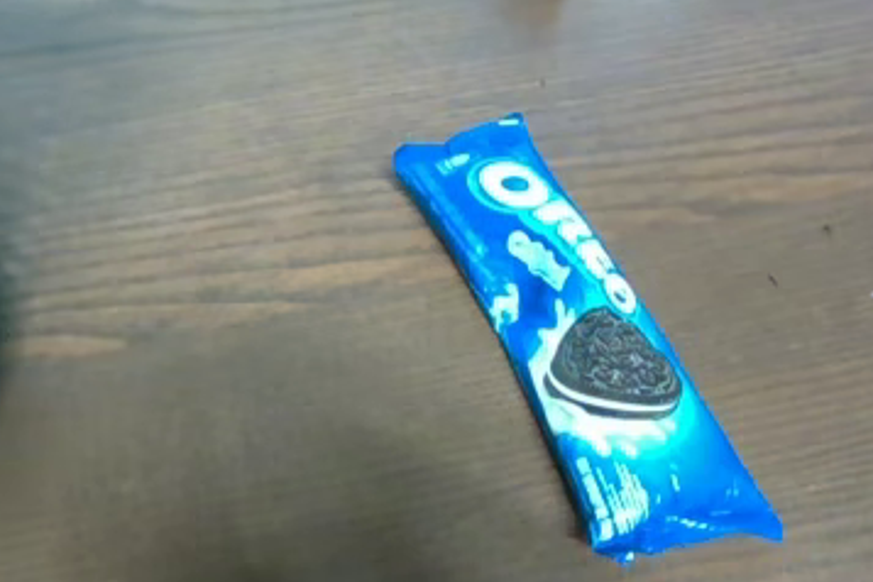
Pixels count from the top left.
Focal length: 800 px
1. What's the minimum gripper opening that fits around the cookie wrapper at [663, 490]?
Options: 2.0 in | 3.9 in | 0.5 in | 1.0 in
2.0 in
